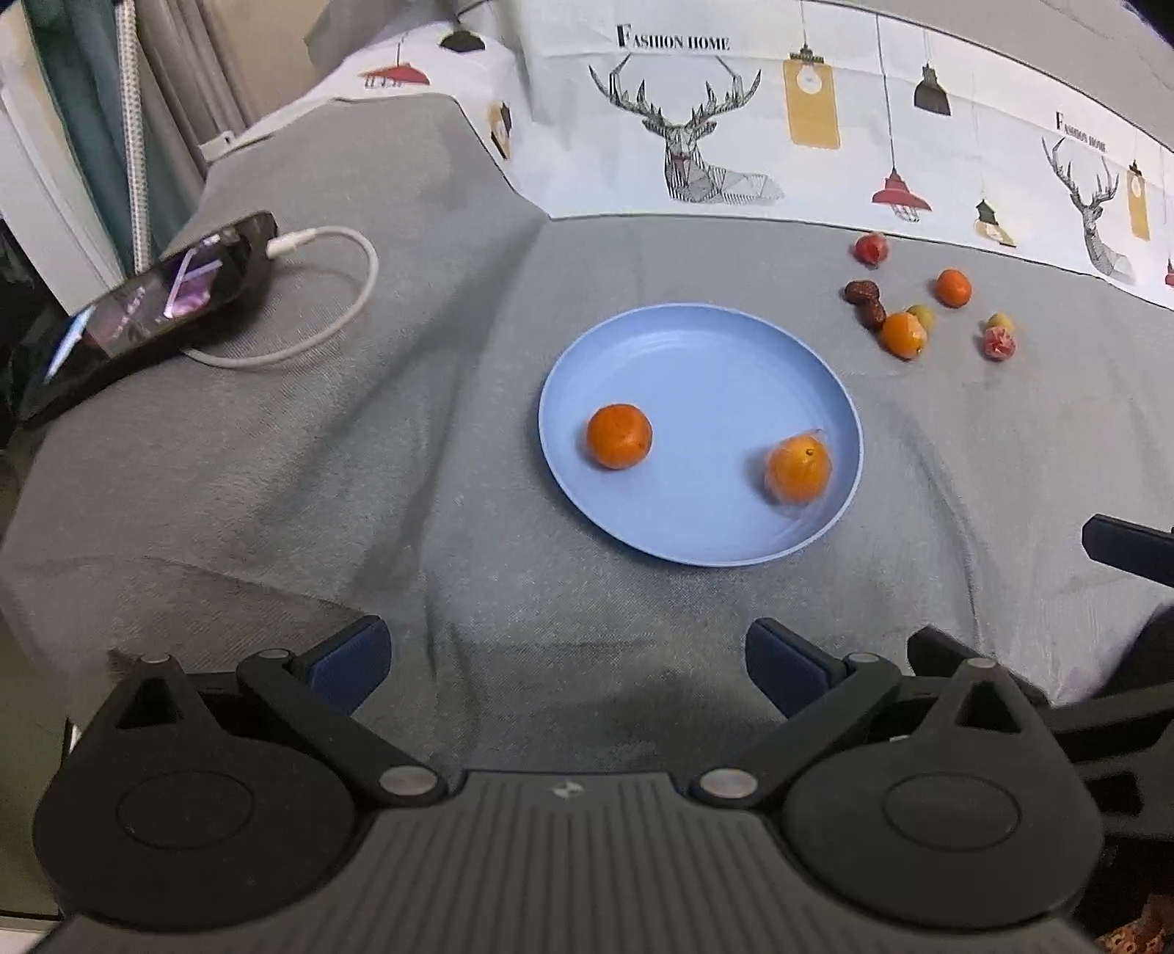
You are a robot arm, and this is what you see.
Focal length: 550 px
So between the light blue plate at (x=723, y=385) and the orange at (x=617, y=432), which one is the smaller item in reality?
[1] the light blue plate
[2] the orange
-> 2
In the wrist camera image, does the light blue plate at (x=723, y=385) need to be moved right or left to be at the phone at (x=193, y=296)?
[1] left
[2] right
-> 1
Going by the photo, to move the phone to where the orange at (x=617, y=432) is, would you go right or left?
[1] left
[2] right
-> 2
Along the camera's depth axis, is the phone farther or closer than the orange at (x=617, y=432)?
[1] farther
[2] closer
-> 2
